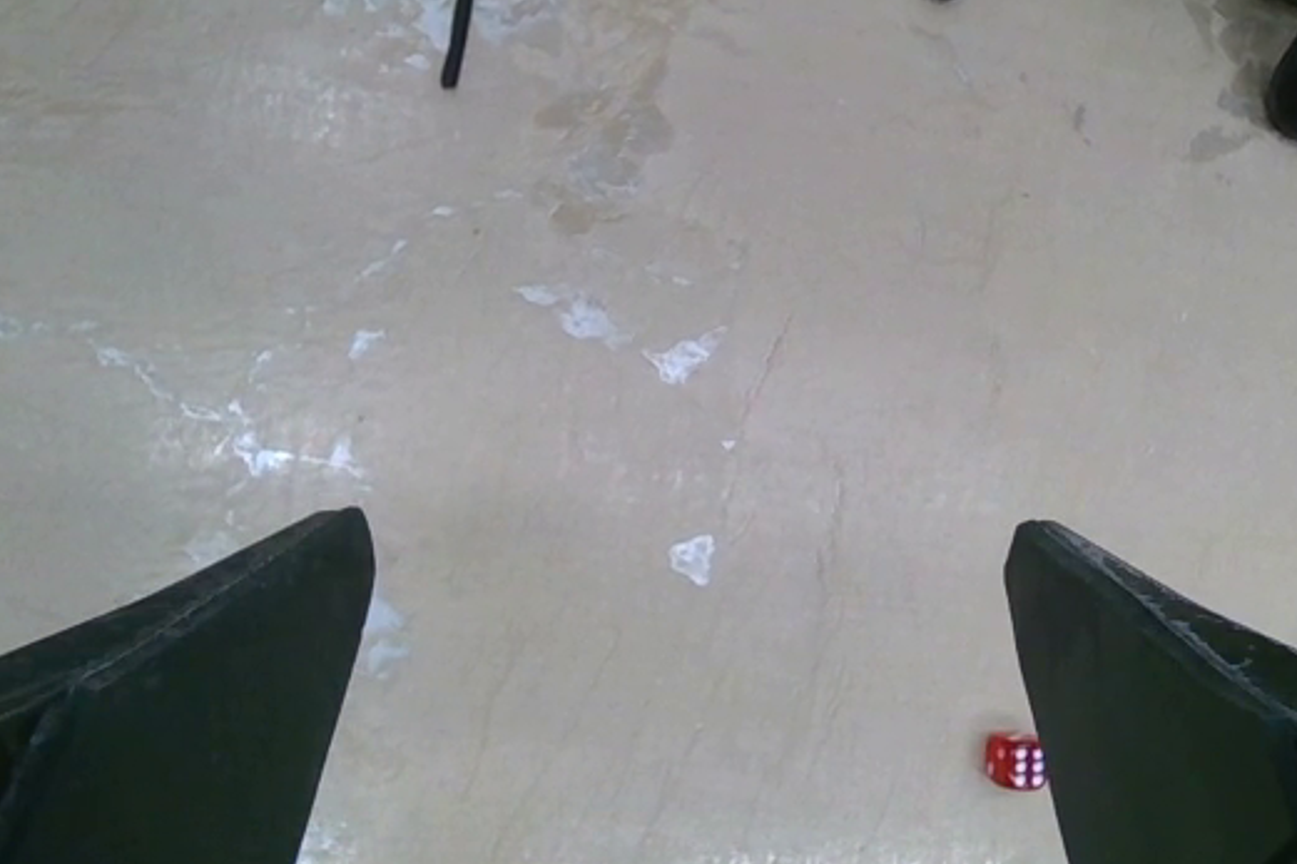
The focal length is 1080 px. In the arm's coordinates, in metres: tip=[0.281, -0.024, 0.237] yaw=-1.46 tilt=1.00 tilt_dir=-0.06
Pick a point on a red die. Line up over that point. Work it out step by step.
Red die: pixel (1009, 750)
Going straight down, the gripper lands at: (547, 520)
Gap right in the picture ≈ 0.168 m
Gap up in the picture ≈ -0.083 m
Picture right, in the arm's axes = (cos(yaw), sin(yaw)) = (cos(-1.46), sin(-1.46)) = (0.111, -0.994)
Picture up, in the arm's axes = (-sin(yaw), cos(yaw)) = (0.994, 0.111)
Move = gap right × picture right + gap up × picture up = 0.168 × (0.111, -0.994) + (-0.083) × (0.994, 0.111) = (-0.064, -0.176) m
Target = tip + move = (0.281, -0.024) + (-0.064, -0.176) = (0.217, -0.200) m
Distance to move = √((-0.064)² + (-0.176)²) = 0.187 m
Lined up before the move (within 0.02 m)? 0.187 ≥ 0.02, so no
